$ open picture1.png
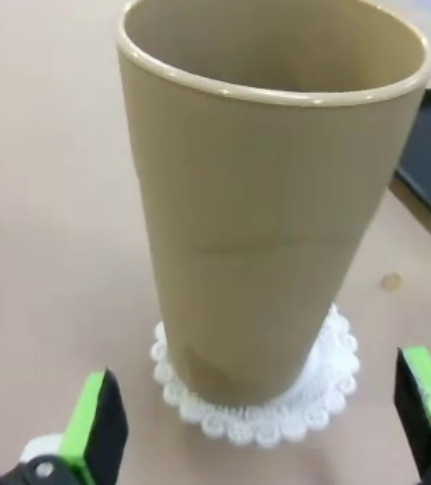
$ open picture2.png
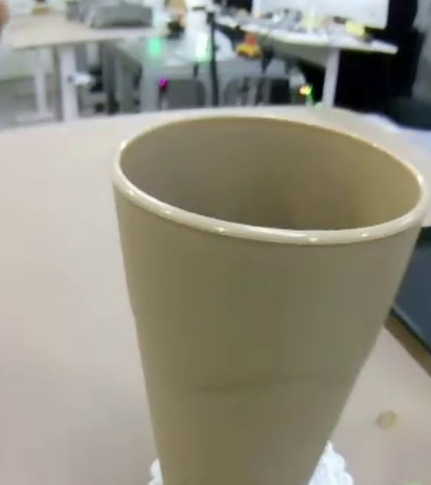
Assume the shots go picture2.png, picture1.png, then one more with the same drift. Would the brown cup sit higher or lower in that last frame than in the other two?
Higher
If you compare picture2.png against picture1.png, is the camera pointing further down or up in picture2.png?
Up
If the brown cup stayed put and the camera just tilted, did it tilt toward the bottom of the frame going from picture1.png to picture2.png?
No
